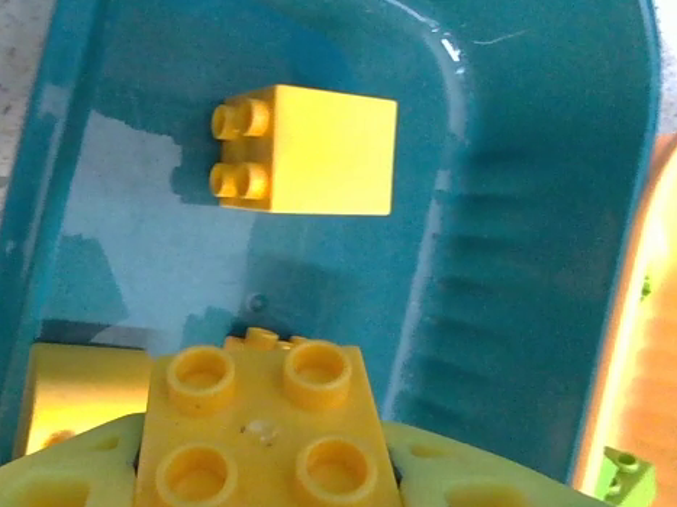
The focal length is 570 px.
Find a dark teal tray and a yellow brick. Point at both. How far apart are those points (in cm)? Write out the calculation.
Dark teal tray: at (497, 15), depth: about 18.0 cm
Yellow brick: at (305, 151), depth: about 14.4 cm
Offset in the image plane: about 8.2 cm
Depth offset = 18.0 - 14.4 = 3.6 cm
Distance = sqrt(offset in the image plane^2 + depth offset^2) = sqrt(8.2^2 + 3.6^2) = 9.0 cm
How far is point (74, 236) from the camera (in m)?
0.148
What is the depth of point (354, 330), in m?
0.199
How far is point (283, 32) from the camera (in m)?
0.172
